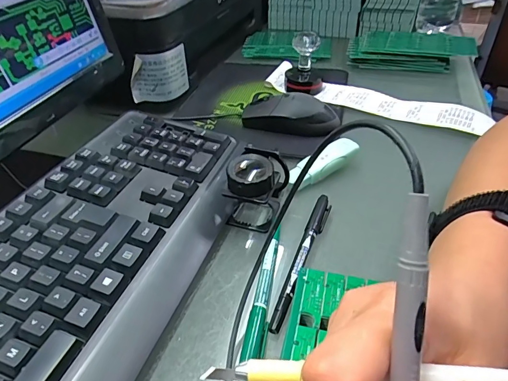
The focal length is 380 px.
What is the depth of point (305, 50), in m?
0.492
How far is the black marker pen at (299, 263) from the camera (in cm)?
29.9
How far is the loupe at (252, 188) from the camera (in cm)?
33.2
